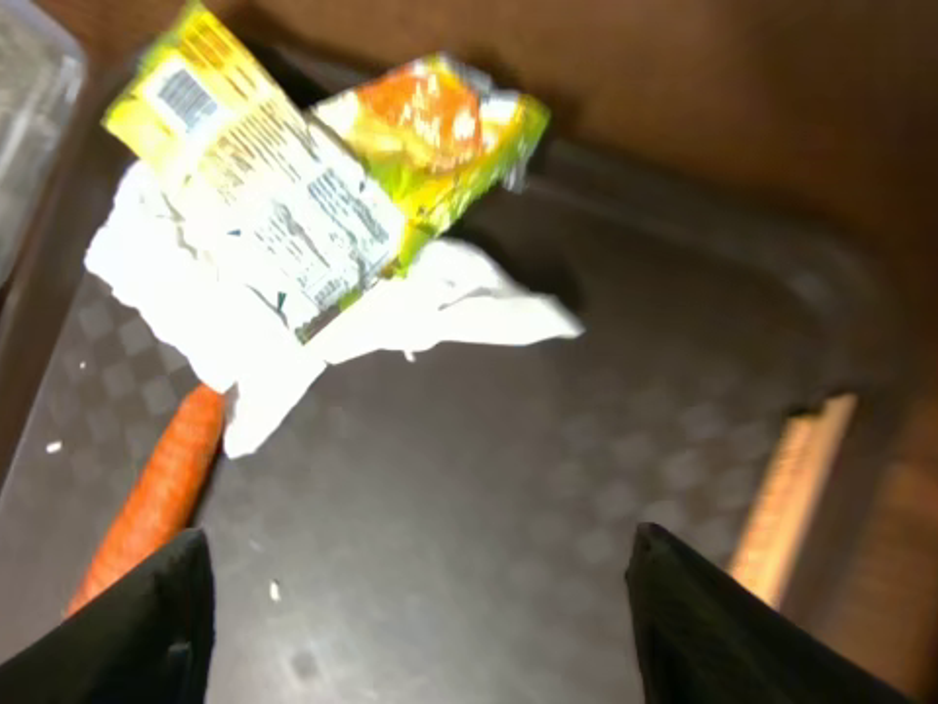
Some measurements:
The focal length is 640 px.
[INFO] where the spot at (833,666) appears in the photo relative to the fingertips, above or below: Below
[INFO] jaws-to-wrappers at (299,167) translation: Left: 4 centimetres / up: 4 centimetres / forward: 14 centimetres
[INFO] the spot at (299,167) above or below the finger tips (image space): Above
